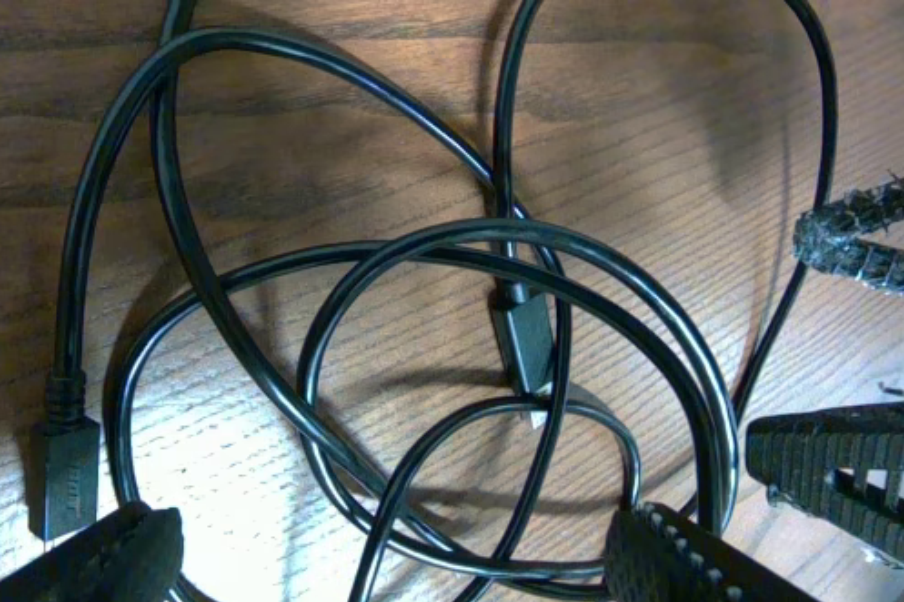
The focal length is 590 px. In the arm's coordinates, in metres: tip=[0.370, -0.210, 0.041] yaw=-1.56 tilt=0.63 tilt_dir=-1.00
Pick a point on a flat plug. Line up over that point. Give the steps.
Flat plug: at (64, 477)
Going straight down, the gripper lands at: (280, 446)
Offset right in the picture ≈ -0.045 m
Offset up in the picture ≈ 0.003 m
Picture right, in the arm's axes = (cos(yaw), sin(yaw)) = (cos(-1.56), sin(-1.56)) = (0.011, -1.000)
Picture up, in the arm's axes = (-sin(yaw), cos(yaw)) = (1.000, 0.011)
Move = offset right · picture right + offset up · picture up = -0.045 · (0.011, -1.000) + 0.003 · (1.000, 0.011) = (0.003, 0.045) m
Target = tip + move = (0.370, -0.210) + (0.003, 0.045) = (0.373, -0.165) m
Distance to move = √(0.003² + 0.045²) = 0.045 m
Already lined up (within 0.02 m)? 0.045 ≥ 0.02, so no
